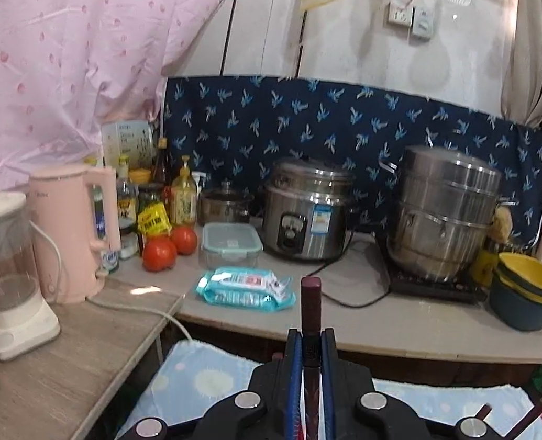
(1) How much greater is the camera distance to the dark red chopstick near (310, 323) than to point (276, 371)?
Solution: 2.1 cm.
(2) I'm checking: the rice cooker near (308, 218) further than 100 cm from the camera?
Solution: No.
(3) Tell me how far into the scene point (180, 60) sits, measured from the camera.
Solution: 114.0 cm.
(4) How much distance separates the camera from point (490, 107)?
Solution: 99.3 cm.
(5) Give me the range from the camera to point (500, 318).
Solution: 65.8 cm.
